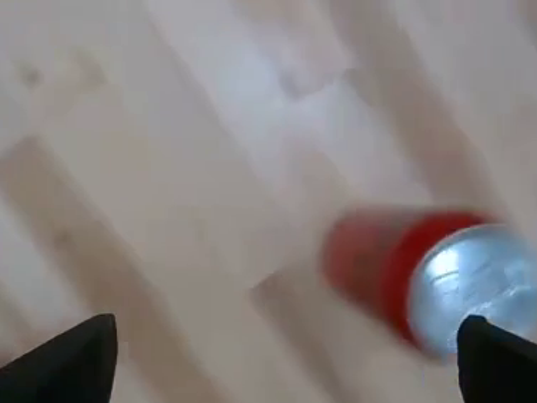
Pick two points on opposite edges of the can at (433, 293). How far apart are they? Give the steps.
Physical size ≈ 5.7 cm
Opposite edges: (431, 355), (437, 211)
Size in pixels = √((437 − 431)² + (355 − 211)²) = 144 px
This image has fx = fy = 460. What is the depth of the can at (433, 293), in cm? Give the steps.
Distance from the camera = focal length × physical size ÷ size in pixels = 460 × 5.7 ÷ 144 = 18.2 cm
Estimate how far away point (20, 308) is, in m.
0.279
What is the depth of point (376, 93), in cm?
27.8
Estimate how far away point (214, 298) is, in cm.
28.6
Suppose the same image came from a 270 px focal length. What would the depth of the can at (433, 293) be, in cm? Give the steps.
Distance from the camera = focal length × physical size ÷ size in pixels = 270 × 5.7 ÷ 144 = 10.7 cm
